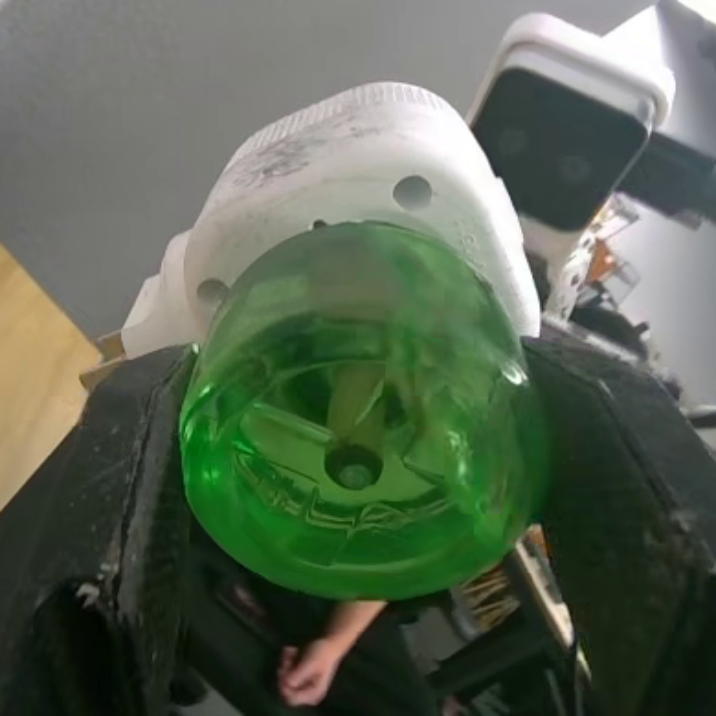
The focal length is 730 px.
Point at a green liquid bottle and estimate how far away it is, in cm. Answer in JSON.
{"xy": [364, 436], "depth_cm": 8.1}
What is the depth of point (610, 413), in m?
0.071
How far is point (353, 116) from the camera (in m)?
0.116
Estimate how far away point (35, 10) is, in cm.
67.7
